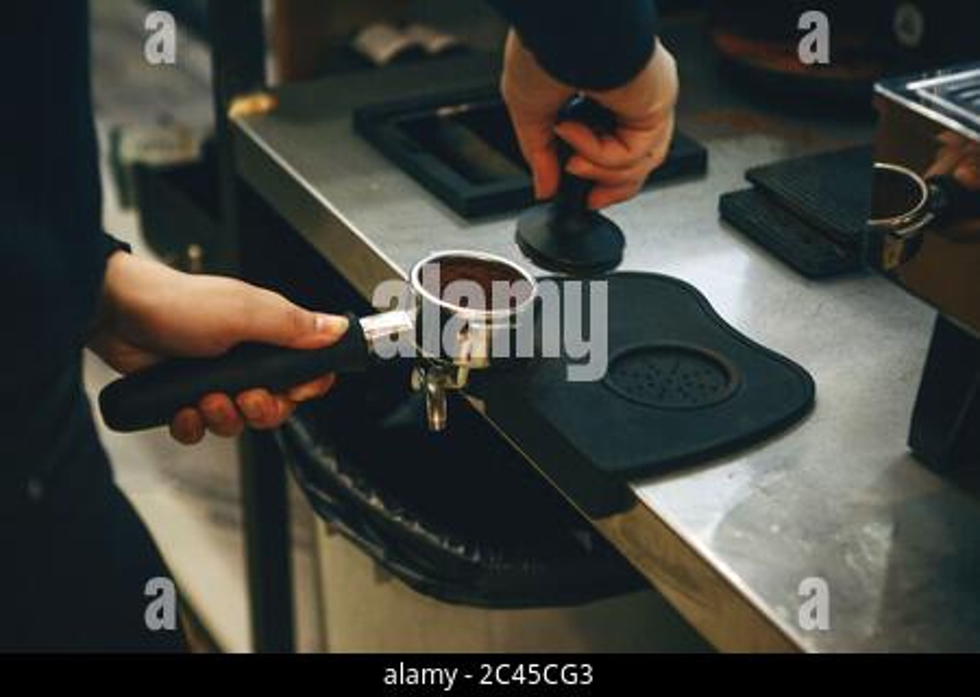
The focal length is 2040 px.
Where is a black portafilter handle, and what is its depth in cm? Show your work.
Pixel: (223, 375)
Opposite edges: (99, 406), (366, 345)
Span in pixels = √((366 - 99)² + (406 - 345)²) = 274 px
Real span ≈ 13.0 cm
Distance from the camera = focal length × real span / span in pixels = 2040 × 13.0 / 274 = 96.8 cm
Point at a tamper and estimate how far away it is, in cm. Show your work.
Pixel: (571, 212)
Opposite edges: (567, 273), (584, 99)
Span in pixels = √((584 - 567)² + (273 - 99)²) = 175 px
Real span ≈ 9.2 cm
Distance from the camera = focal length × real span / span in pixels = 2040 × 9.2 / 175 = 107.2 cm
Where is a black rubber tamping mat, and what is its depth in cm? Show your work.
Pixel: (645, 395)
Opposite edges: (493, 421), (802, 369)
Span in pixels = √((802 - 493)² + (421 - 369)²) = 313 px
Real span ≈ 15.1 cm
Distance from the camera = focal length × real span / span in pixels = 2040 × 15.1 / 313 = 98.4 cm
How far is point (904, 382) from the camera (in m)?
1.021
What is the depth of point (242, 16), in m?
1.292
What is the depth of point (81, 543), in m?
1.024
